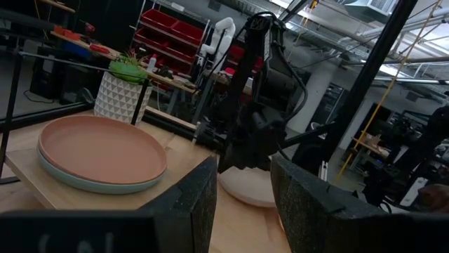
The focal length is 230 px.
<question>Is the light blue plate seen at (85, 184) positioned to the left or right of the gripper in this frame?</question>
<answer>Left, judging by the image.</answer>
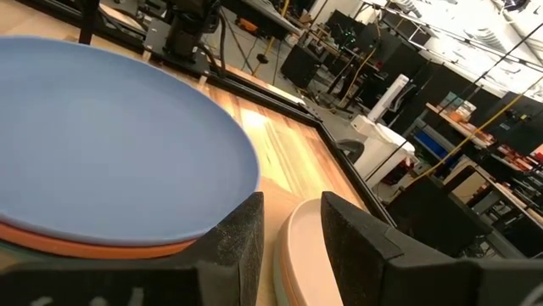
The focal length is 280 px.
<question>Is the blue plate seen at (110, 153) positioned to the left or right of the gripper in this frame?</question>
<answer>Left, judging by the image.</answer>
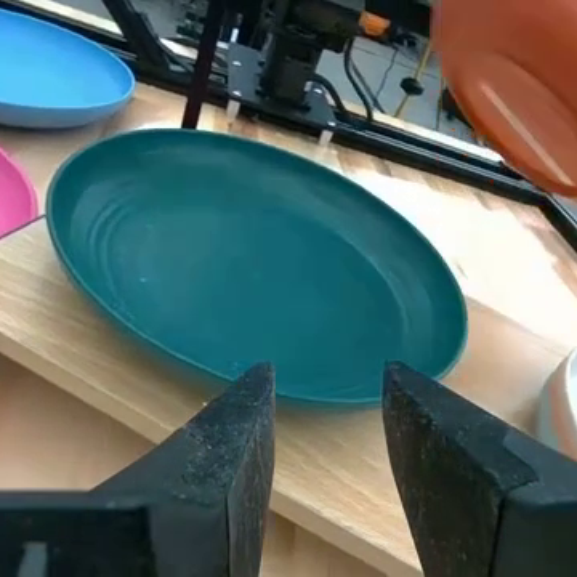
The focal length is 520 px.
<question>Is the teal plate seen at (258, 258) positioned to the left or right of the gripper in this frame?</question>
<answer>Left, judging by the image.</answer>
